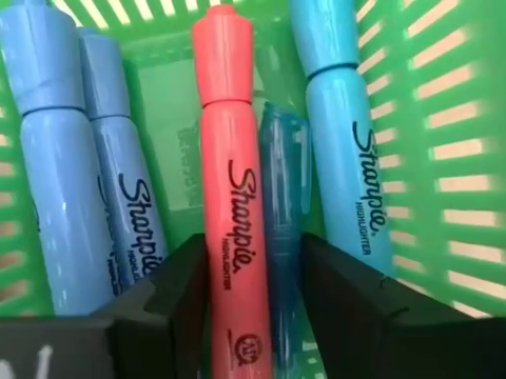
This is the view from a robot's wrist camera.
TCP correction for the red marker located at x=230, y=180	left 9 mm, up 26 mm
